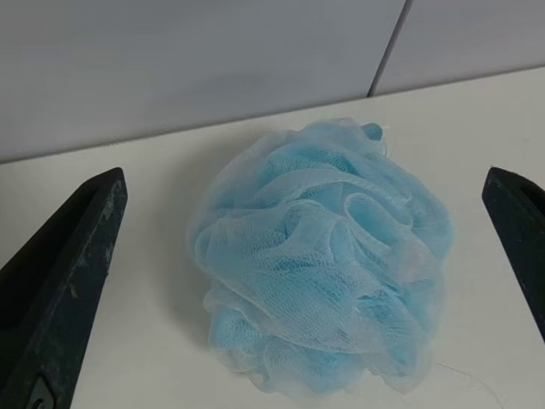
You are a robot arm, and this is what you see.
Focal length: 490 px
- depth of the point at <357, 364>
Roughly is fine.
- 244 mm.
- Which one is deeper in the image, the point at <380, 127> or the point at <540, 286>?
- The point at <380, 127>.
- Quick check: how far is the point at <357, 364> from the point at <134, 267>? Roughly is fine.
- 158 mm.
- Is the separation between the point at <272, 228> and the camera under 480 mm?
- Yes.
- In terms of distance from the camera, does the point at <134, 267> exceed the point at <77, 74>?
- Yes.
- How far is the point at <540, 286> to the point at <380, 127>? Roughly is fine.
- 260 mm.
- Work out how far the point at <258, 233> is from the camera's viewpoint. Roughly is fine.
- 231 mm.
